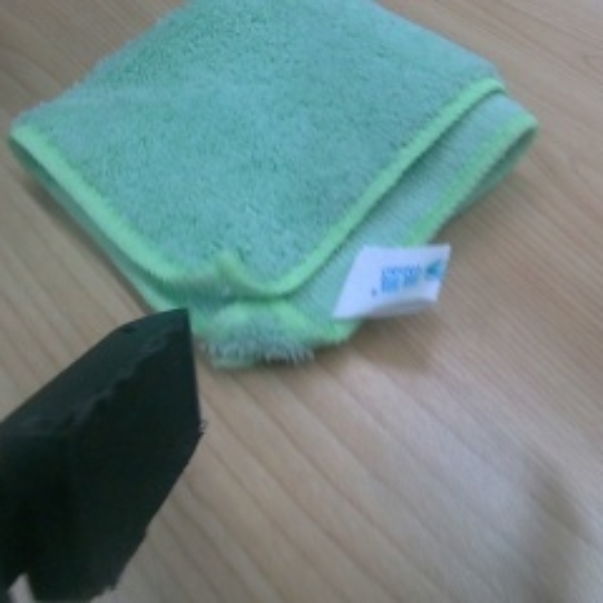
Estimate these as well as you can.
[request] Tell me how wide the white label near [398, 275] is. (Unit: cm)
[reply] 1.8 cm.
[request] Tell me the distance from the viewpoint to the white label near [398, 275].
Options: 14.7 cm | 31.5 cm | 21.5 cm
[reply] 14.7 cm
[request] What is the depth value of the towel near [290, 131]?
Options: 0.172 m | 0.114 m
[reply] 0.172 m
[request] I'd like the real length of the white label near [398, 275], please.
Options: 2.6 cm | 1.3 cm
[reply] 2.6 cm
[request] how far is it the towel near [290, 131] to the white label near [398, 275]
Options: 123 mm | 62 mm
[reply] 62 mm
